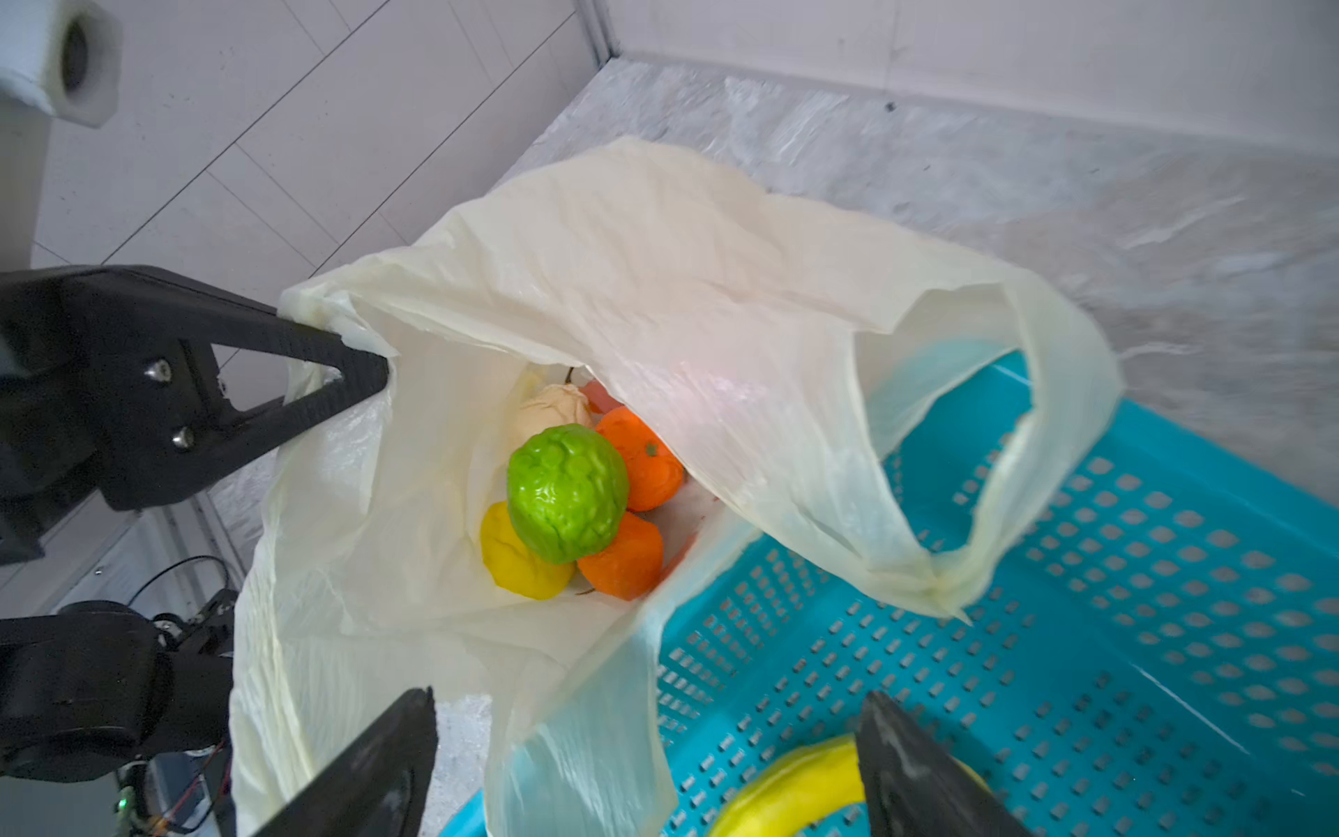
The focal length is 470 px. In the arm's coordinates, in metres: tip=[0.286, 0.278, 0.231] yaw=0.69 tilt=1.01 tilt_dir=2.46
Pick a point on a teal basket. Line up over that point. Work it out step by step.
Teal basket: at (1160, 653)
Where the gripper would land: (752, 720)
Gap right in the image ≈ 0.192 m
Gap up in the image ≈ 0.024 m
Image right, in the arm's axes = (cos(yaw), sin(yaw)) = (cos(0.69), sin(0.69)) = (0.771, 0.637)
Image up, in the arm's axes = (-sin(yaw), cos(yaw)) = (-0.637, 0.771)
Move = gap right × image right + gap up × image up = 0.192 × (0.771, 0.637) + 0.024 × (-0.637, 0.771) = (0.133, 0.141) m
New position = tip + move = (0.286, 0.278) + (0.133, 0.141) = (0.419, 0.419) m
Length of the move = √(0.133² + 0.141²) = 0.194 m
Lined up to begin with (within 0.02 m)? 0.194 ≥ 0.02, so no
